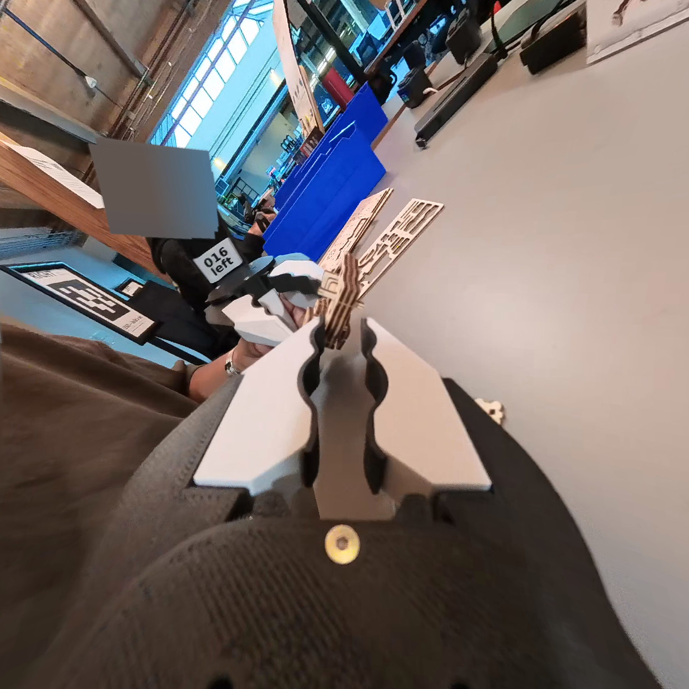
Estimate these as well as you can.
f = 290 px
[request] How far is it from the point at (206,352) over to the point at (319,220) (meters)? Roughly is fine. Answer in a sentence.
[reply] The direct distance between the point at (206,352) and the point at (319,220) works out to 0.89 m.
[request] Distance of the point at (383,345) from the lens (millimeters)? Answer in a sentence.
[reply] The range from the camera to the point at (383,345) is 109 mm.
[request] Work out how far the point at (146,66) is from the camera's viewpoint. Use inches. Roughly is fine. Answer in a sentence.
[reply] Relative to the camera, the point at (146,66) sits at a depth of 167 in.
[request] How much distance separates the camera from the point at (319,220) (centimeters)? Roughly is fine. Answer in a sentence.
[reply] The point at (319,220) sits 57 cm from the camera.
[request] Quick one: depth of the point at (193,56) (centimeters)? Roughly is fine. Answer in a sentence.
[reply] The estimated depth of the point at (193,56) from the camera is 445 cm.
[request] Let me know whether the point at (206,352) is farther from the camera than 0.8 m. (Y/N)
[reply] Y
